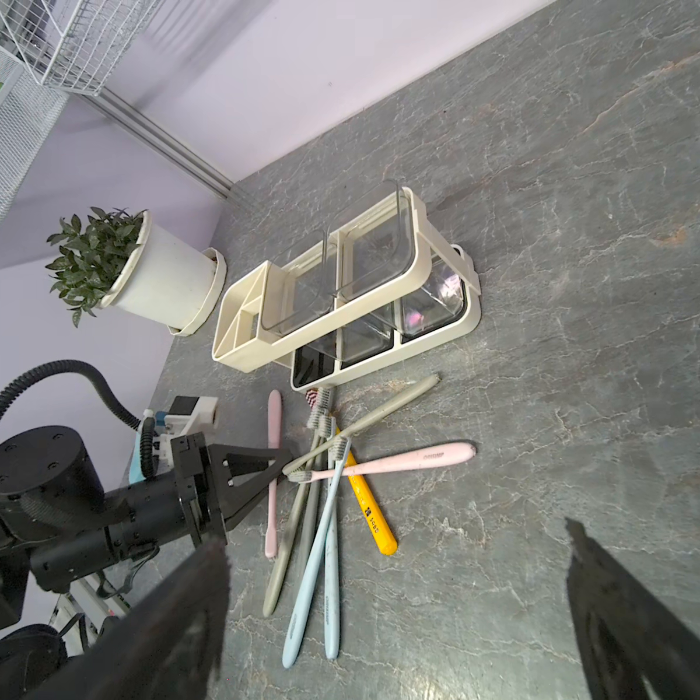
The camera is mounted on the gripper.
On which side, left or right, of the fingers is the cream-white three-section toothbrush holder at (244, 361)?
left
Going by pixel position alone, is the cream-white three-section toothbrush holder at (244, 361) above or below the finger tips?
above
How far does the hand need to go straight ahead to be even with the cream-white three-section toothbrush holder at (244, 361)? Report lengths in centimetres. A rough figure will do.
25 cm
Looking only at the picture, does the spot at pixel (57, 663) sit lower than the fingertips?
yes
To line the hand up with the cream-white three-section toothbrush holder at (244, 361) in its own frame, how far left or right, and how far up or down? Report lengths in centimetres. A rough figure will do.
left by 14 cm, down by 9 cm
